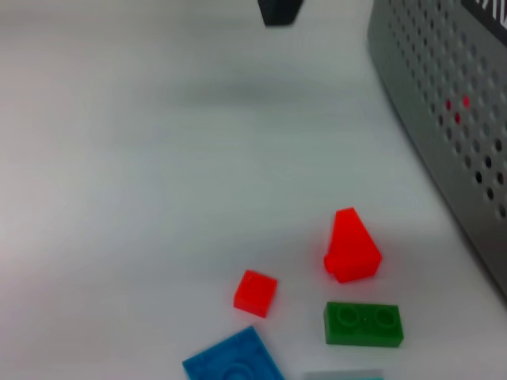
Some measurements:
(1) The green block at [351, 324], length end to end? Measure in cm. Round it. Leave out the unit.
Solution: 3
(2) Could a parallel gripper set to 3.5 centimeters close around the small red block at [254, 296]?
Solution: yes
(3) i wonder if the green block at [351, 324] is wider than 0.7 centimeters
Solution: yes
